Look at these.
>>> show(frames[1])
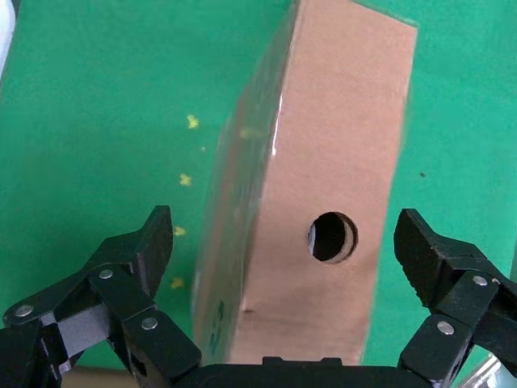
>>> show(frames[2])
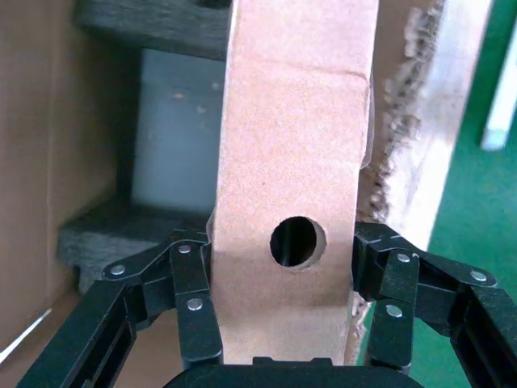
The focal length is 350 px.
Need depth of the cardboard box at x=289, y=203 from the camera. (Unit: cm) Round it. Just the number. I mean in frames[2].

12

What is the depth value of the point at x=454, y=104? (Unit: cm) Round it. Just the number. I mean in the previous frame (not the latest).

44

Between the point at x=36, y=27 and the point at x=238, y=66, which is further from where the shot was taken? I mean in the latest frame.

point at x=36, y=27

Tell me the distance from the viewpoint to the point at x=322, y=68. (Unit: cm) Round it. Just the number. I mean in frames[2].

12

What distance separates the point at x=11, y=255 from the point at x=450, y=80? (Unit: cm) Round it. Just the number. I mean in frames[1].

53

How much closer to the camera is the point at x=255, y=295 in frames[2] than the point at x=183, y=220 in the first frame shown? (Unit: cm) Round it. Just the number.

25

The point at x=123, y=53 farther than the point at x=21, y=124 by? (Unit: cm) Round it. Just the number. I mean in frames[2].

14

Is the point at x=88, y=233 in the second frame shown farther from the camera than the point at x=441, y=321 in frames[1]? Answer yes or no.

Yes.

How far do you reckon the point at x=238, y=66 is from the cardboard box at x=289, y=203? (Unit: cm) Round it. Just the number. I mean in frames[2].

5

